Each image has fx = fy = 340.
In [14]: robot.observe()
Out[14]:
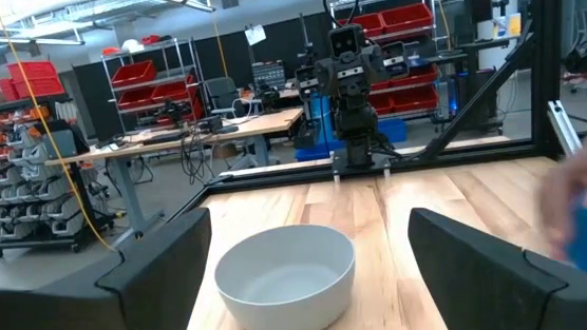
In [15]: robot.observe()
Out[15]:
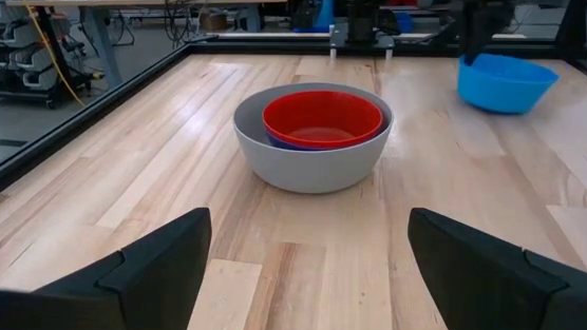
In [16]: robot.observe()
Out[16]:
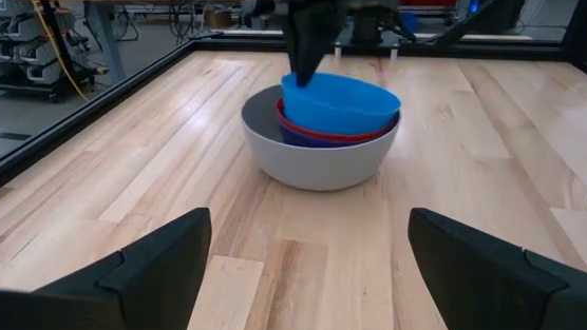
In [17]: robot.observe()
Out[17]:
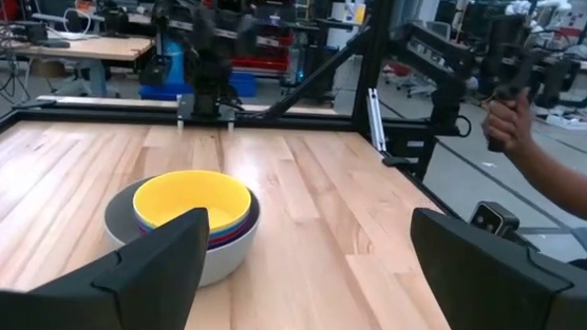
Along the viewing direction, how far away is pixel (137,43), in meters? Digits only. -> 2.21
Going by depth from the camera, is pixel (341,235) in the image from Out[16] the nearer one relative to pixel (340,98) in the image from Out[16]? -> Yes.
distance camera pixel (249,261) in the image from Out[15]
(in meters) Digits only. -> 0.26
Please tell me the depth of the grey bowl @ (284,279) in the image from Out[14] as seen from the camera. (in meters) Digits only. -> 0.44
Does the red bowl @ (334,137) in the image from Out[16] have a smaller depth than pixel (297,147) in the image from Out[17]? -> Yes.
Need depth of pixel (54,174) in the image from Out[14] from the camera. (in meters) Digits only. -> 2.39
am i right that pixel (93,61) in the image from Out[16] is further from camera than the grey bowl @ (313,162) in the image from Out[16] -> Yes.
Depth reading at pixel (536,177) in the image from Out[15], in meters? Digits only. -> 0.35
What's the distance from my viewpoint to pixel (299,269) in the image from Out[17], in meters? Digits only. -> 0.38
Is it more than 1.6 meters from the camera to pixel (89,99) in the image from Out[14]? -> Yes.
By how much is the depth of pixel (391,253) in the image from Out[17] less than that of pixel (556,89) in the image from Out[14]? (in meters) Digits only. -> 0.24
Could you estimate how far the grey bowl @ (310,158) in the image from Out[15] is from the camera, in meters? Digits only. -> 0.29
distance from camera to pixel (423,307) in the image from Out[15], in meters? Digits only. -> 0.23
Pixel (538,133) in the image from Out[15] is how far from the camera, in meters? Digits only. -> 0.43
